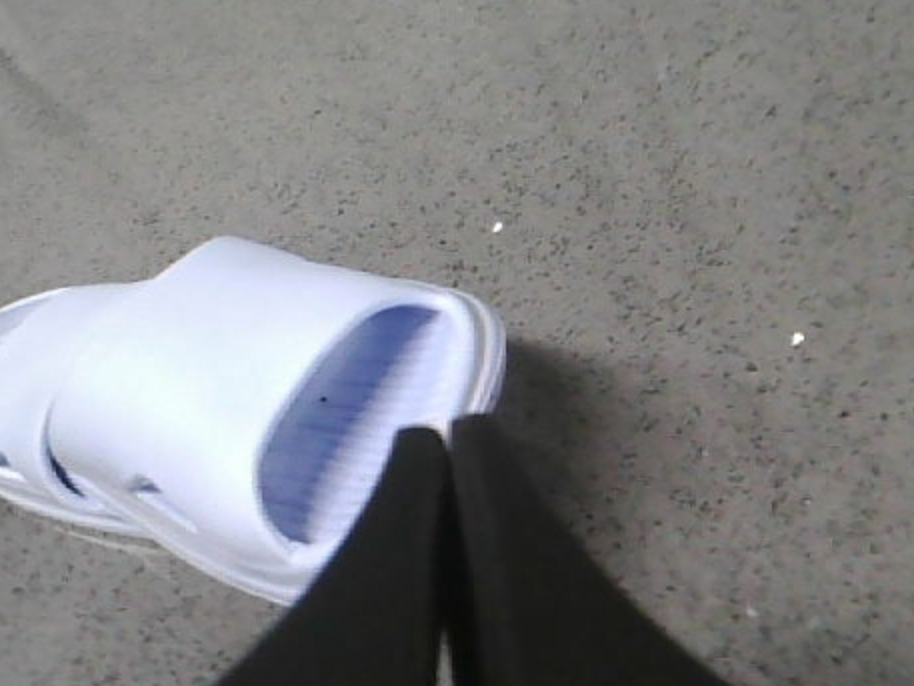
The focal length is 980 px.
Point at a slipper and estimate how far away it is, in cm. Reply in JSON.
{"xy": [213, 407], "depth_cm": 25.8}
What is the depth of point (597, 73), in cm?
43.5
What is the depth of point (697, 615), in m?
0.263
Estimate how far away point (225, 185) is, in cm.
49.7
